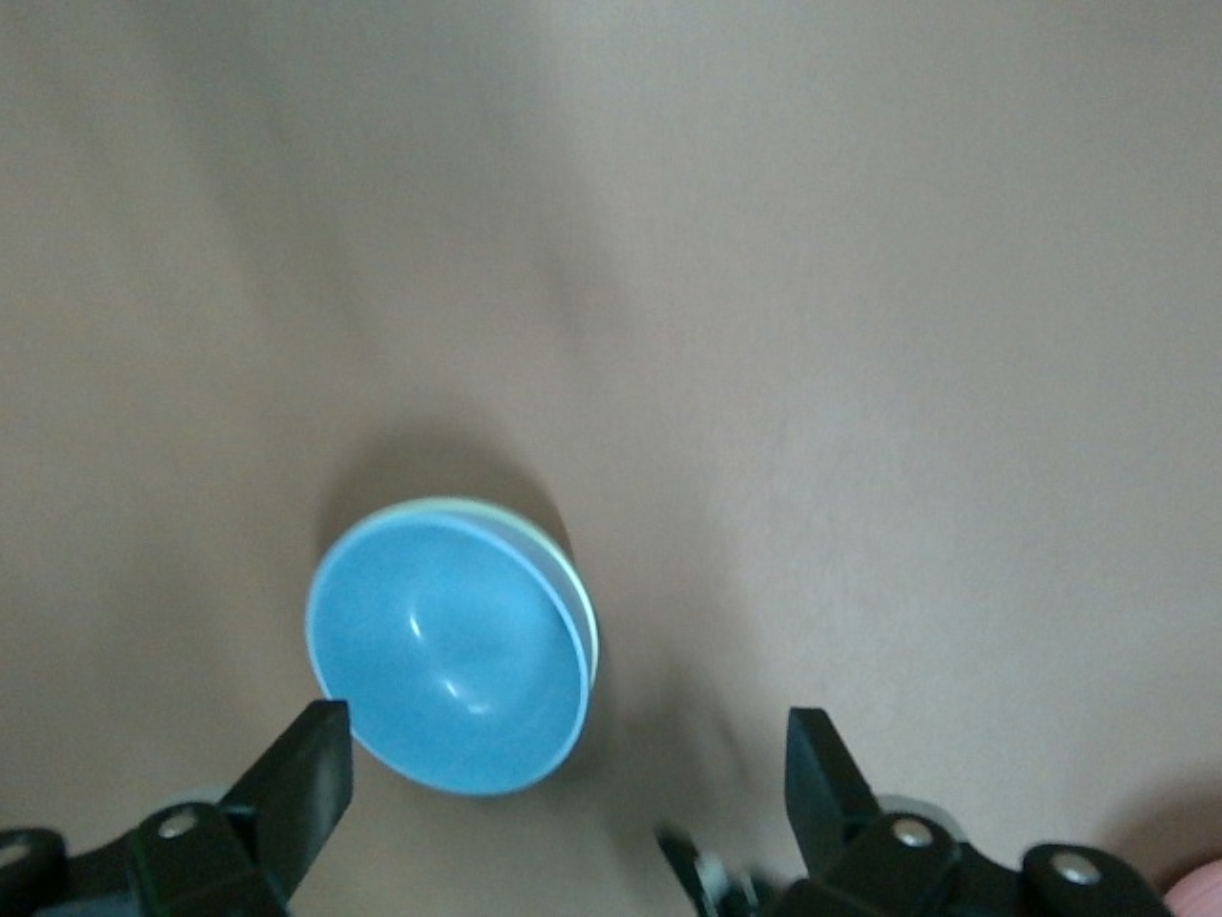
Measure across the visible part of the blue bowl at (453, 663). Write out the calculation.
Real size ≈ 12.9 cm
Opposite edges: (307, 612), (594, 676)
Size in the image = √((594 - 307)² + (676 - 612)²) = 294 px
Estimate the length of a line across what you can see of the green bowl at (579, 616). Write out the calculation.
Real size ≈ 13.8 cm
Opposite edges: (452, 499), (452, 791)
Size in the image = 791 - 499 = 292 px
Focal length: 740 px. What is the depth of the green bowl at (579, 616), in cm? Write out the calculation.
Depth = focal length · real size / size in the image = 740 · 13.8 / 292 = 35.0 cm
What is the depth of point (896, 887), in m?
0.09
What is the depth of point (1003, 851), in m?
0.40
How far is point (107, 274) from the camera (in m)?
0.36
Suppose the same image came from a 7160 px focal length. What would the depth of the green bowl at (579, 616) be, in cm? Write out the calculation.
Depth = focal length · real size / size in the image = 7160 · 13.8 / 292 = 338.4 cm
